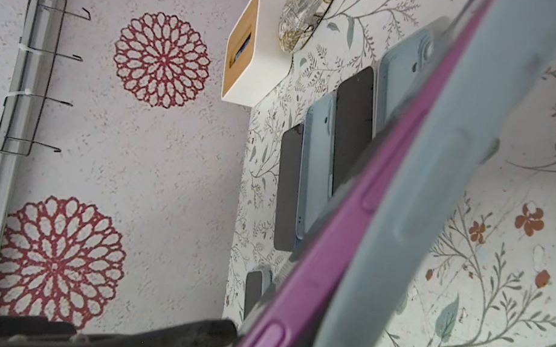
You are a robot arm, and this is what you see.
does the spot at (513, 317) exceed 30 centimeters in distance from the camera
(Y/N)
N.
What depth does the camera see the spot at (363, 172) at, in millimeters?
Roughly 65 millimeters.
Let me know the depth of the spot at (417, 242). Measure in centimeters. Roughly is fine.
Roughly 6 centimeters.
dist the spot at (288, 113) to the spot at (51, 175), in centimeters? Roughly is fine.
Roughly 41 centimeters.
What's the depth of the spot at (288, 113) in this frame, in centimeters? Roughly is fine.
Roughly 57 centimeters.
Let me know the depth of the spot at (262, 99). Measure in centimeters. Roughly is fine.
Roughly 69 centimeters.
